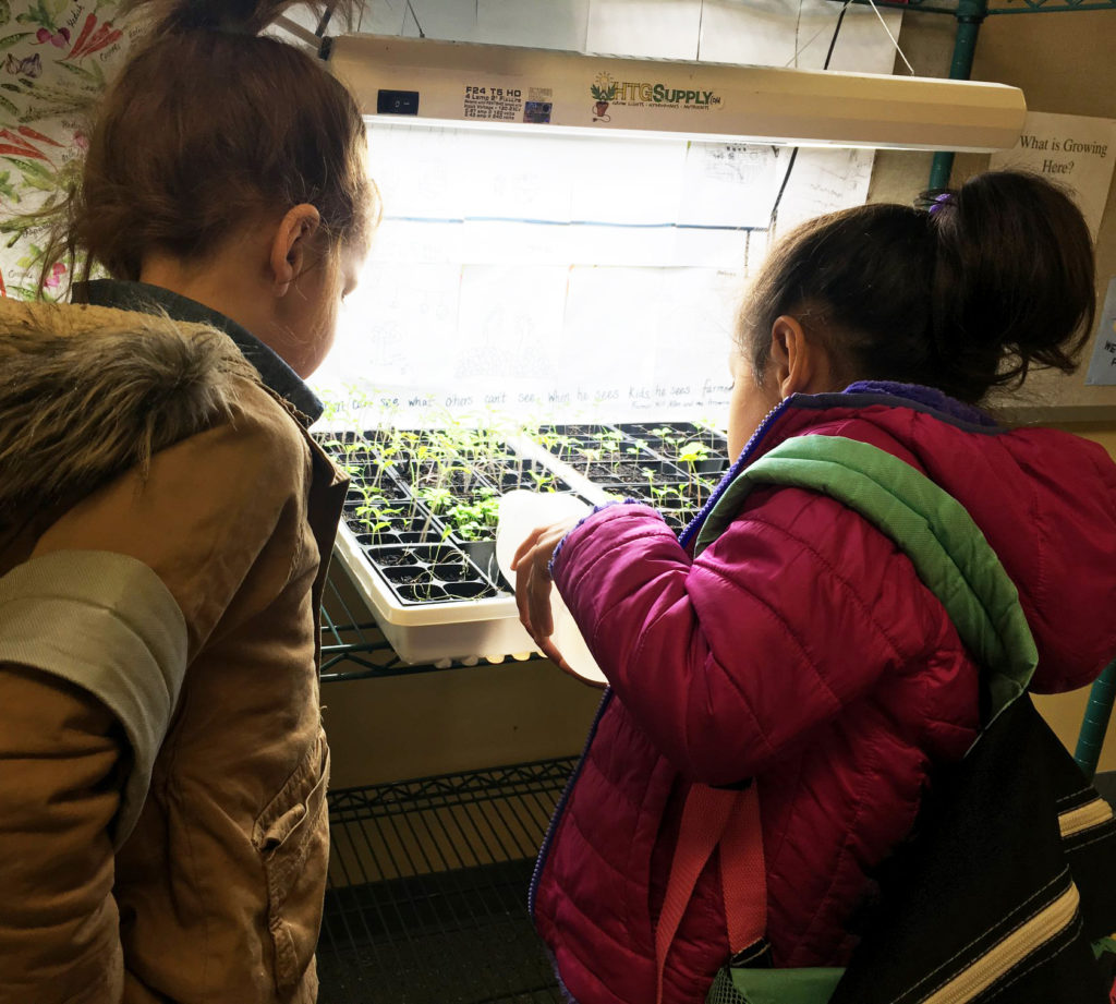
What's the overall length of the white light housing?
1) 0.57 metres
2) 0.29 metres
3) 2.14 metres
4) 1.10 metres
1) 0.57 metres
